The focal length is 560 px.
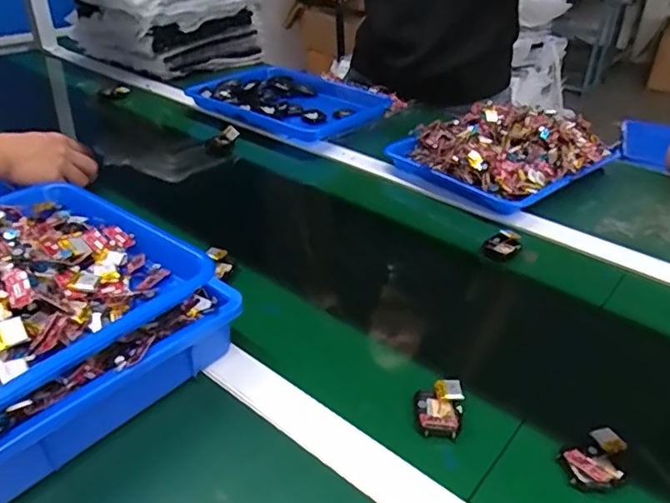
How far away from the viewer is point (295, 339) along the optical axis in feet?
1.73

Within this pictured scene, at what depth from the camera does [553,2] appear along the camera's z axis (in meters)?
1.50

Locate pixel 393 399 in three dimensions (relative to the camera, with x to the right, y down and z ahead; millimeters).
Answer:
(50, 125, 474)

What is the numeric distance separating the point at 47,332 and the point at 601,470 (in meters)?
0.41

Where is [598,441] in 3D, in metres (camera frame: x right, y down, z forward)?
(0.205, 0.148, 0.437)

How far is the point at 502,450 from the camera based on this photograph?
0.44 m

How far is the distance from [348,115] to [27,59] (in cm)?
123.2

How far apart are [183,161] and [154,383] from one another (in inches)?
34.34

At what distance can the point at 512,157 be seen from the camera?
79.4 centimetres

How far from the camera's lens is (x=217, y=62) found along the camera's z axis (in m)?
1.23

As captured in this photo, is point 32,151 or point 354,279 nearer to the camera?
point 32,151

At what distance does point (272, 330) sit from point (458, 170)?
1.248 ft

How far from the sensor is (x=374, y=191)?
85.9 cm

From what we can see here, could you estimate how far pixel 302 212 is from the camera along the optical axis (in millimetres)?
1360

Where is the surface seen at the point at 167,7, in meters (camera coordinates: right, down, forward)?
(-0.317, -0.460, 1.059)

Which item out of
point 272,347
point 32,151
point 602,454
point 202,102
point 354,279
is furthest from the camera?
point 354,279

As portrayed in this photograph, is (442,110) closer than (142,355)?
No

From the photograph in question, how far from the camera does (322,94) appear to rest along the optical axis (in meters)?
1.06

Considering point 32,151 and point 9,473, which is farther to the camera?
point 32,151

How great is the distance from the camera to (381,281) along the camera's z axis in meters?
1.41

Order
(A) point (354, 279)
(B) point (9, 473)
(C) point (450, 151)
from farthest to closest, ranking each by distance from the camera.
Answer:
(A) point (354, 279) > (C) point (450, 151) > (B) point (9, 473)

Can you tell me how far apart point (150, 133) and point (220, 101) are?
0.961ft

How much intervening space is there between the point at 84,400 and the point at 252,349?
159mm
